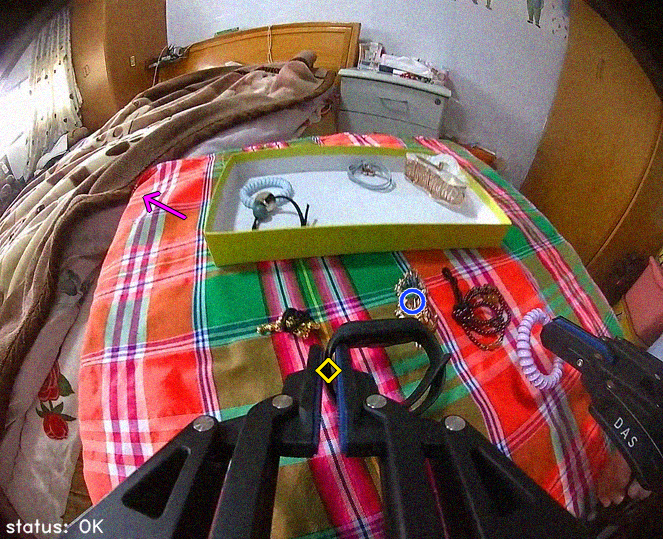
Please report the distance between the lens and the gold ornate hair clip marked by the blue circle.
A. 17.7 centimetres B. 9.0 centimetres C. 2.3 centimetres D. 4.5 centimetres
A

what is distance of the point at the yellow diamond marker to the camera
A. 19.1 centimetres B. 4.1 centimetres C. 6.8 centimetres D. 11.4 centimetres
D

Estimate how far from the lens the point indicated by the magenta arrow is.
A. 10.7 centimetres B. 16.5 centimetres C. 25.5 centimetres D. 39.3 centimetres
C

